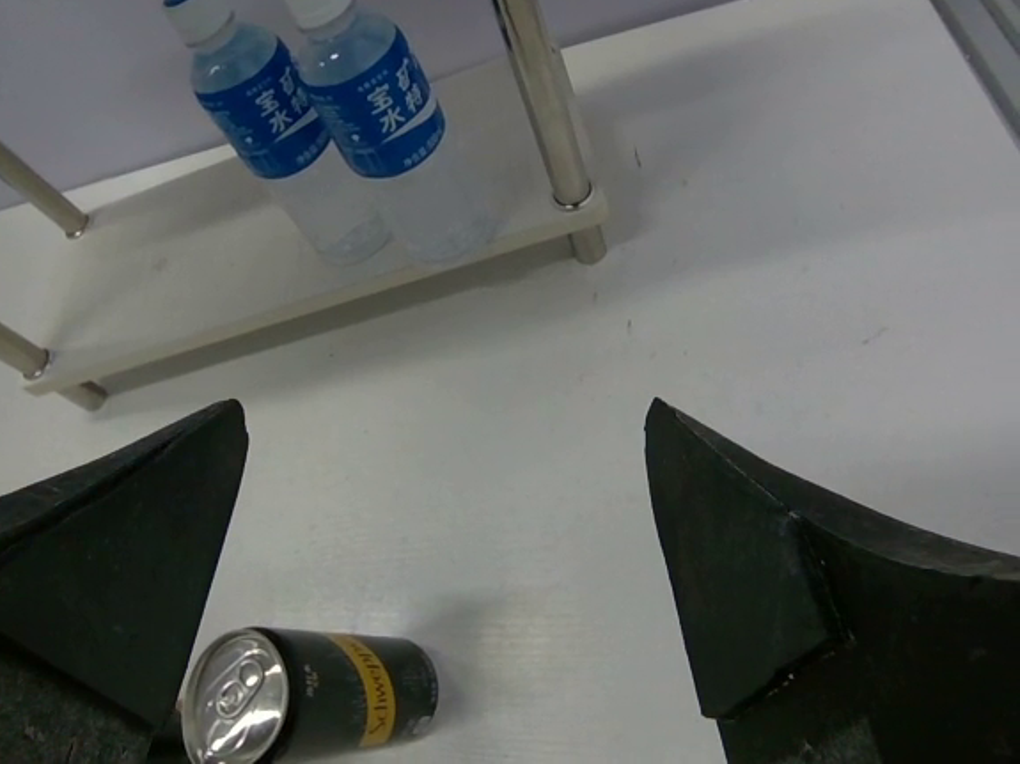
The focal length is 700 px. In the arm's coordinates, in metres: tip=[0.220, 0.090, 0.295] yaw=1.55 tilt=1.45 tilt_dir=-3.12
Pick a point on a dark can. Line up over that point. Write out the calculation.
Dark can: pixel (272, 693)
Going straight down, the gripper lands at: (641, 637)
Gap right in the picture ≈ -0.132 m
Gap up in the picture ≈ -0.037 m
Picture right, in the arm's axes = (cos(yaw), sin(yaw)) = (cos(1.55), sin(1.55)) = (0.021, 1.000)
Picture up, in the arm's axes = (-sin(yaw), cos(yaw)) = (-1.000, 0.021)
Move = gap right × picture right + gap up × picture up = -0.132 × (0.021, 1.000) + (-0.037) × (-1.000, 0.021) = (0.034, -0.133) m
Target = tip + move = (0.220, 0.090) + (0.034, -0.133) = (0.254, -0.043) m
Length of the move = √(0.034² + (-0.133)²) = 0.137 m
Lined up before the move (within 0.02 m)? 0.137 ≥ 0.02, so no
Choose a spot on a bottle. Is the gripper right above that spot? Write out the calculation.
Bottle: pixel (245, 77)
Going straight down, the gripper lands at: (641, 637)
Gap right in the picture ≈ -0.154 m
Gap up in the picture ≈ 0.268 m
Picture right, in the arm's axes = (cos(yaw), sin(yaw)) = (cos(1.55), sin(1.55)) = (0.021, 1.000)
Picture up, in the arm's axes = (-sin(yaw), cos(yaw)) = (-1.000, 0.021)
Move = gap right × picture right + gap up × picture up = -0.154 × (0.021, 1.000) + 0.268 × (-1.000, 0.021) = (-0.271, -0.148) m
Target = tip + move = (0.220, 0.090) + (-0.271, -0.148) = (-0.051, -0.058) m
Length of the move = √((-0.271)² + (-0.148)²) = 0.309 m
Lined up (within 0.02 m)? 0.309 ≥ 0.02, so no
